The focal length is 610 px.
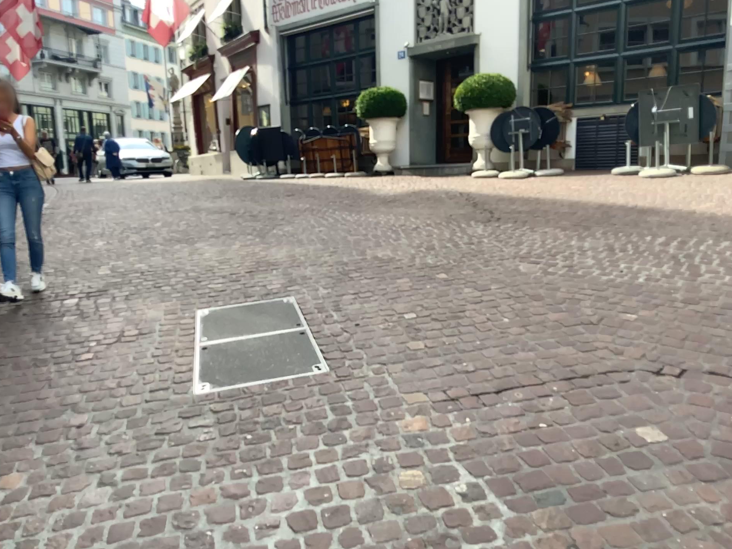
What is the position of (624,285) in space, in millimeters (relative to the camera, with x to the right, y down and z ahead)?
(1688, 70, 4015)

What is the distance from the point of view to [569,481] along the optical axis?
2.08 meters

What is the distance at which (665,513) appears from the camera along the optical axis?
191 cm

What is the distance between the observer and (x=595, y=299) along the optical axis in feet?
12.5

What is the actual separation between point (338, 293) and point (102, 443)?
6.87 feet

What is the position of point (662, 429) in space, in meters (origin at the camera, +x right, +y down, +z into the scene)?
(1.13, 0.59, 2.36)

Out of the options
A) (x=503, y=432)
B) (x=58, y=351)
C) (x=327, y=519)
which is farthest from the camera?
(x=58, y=351)

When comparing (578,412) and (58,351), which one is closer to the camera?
(578,412)

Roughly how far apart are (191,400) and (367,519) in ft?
3.90

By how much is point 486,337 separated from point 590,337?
0.54 metres

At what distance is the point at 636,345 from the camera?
10.2 ft

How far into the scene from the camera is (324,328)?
3631mm

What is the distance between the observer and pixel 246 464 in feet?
7.50

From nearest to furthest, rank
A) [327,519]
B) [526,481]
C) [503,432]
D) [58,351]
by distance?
[327,519] < [526,481] < [503,432] < [58,351]

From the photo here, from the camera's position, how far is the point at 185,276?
4.89 metres

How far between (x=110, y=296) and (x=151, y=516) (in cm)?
278

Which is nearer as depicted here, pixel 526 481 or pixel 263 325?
pixel 526 481

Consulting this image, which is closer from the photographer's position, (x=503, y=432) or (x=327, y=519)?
(x=327, y=519)

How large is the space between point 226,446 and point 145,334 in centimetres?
153

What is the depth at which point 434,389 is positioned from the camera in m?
2.78

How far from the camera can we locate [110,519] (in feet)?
6.61

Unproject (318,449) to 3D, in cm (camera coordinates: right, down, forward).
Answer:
(-18, 68, 236)

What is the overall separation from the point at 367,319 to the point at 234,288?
130cm
